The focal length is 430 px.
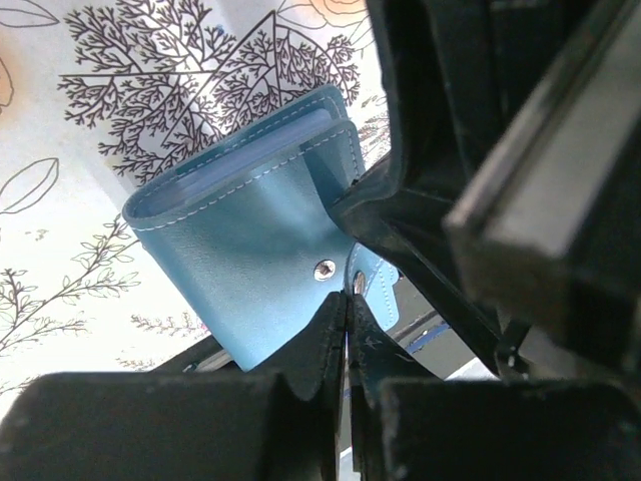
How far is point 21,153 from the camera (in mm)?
115

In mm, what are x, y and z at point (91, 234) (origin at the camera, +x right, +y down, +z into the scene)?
(-69, -2, 134)

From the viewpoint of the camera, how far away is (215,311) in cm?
14.8

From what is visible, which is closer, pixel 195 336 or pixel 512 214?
pixel 512 214

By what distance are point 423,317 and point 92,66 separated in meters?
0.195

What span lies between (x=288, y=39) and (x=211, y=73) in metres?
0.025

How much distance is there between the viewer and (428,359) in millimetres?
265

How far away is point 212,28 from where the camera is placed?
0.387 ft

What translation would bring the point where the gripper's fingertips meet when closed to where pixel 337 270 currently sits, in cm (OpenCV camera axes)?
(-0.2, -0.9, 1.3)

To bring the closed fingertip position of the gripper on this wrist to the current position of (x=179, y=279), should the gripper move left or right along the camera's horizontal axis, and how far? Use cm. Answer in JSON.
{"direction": "left", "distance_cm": 5.3}

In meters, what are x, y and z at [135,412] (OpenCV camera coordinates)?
(-0.014, 0.013, 0.033)

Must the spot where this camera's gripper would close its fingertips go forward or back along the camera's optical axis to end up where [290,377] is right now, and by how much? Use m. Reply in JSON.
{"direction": "back", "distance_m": 0.072}

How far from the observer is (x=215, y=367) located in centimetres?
18.8

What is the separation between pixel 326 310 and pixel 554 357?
7.1 centimetres

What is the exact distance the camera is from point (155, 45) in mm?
115

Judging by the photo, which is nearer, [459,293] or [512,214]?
[512,214]

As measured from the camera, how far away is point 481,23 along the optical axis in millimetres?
31

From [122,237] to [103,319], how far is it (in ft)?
0.107

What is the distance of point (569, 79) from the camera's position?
0.084ft

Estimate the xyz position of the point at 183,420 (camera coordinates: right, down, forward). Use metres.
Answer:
(-0.010, 0.013, 0.032)

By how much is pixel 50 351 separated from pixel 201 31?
0.114 meters

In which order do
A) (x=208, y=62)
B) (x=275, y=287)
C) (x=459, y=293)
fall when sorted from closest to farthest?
(x=459, y=293) → (x=208, y=62) → (x=275, y=287)

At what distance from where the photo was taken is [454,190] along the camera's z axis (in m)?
0.063

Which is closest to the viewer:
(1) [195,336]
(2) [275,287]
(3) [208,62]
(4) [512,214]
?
(4) [512,214]

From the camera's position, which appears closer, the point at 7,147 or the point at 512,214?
the point at 512,214

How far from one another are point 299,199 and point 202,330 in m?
0.072

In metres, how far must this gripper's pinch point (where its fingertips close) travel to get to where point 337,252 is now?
0.018
